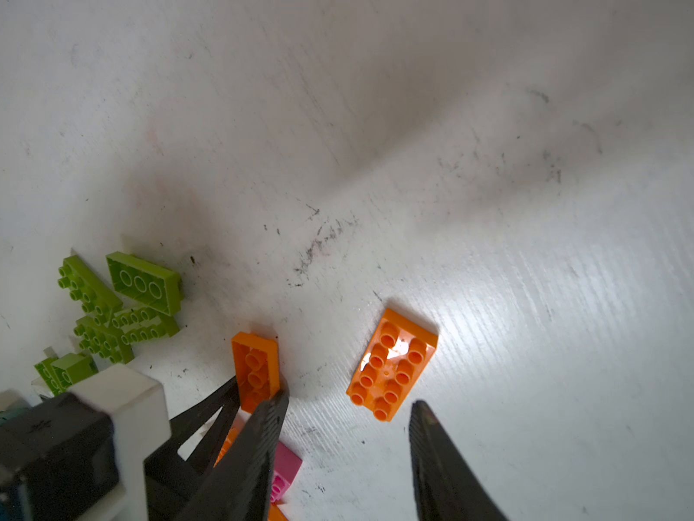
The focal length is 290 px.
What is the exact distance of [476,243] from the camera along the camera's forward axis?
0.457 feet

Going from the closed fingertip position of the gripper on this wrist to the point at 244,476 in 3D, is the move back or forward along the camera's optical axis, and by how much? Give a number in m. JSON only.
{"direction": "back", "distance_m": 0.022}

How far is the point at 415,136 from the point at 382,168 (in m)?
0.020

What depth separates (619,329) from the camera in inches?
5.15

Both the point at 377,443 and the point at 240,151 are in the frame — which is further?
the point at 377,443

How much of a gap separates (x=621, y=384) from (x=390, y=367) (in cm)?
10.7

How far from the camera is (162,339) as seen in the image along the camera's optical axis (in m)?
0.255

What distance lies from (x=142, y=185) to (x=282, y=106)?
12.5 centimetres

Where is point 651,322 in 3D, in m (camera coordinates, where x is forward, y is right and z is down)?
(0.126, 0.129, 0.024)

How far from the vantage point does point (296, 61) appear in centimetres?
13.9

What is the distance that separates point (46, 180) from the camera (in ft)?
0.783

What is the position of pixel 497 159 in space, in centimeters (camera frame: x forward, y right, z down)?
(12.5, 6.4, -4.0)

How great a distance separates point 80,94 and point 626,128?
0.995 feet

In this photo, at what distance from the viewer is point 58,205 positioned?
0.799 feet

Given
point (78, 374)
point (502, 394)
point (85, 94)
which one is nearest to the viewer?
point (502, 394)

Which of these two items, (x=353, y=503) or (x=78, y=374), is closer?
(x=353, y=503)

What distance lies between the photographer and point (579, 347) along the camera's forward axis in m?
0.139

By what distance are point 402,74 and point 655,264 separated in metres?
0.126

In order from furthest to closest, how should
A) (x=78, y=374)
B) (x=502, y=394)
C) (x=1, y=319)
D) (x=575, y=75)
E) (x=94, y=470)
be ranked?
(x=1, y=319), (x=78, y=374), (x=502, y=394), (x=94, y=470), (x=575, y=75)

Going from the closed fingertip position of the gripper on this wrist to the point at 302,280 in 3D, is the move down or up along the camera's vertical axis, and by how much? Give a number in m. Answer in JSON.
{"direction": "up", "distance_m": 0.038}

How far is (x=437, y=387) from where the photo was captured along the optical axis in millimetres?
174

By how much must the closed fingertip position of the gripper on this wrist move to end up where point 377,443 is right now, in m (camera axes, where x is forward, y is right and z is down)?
(0.110, 0.022, 0.070)

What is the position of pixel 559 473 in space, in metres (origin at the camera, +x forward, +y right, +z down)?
(0.165, 0.117, 0.110)

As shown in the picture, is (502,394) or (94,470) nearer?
(94,470)

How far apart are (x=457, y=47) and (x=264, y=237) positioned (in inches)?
5.22

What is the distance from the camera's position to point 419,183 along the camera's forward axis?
0.139 m

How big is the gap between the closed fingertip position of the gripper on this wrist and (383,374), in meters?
0.080
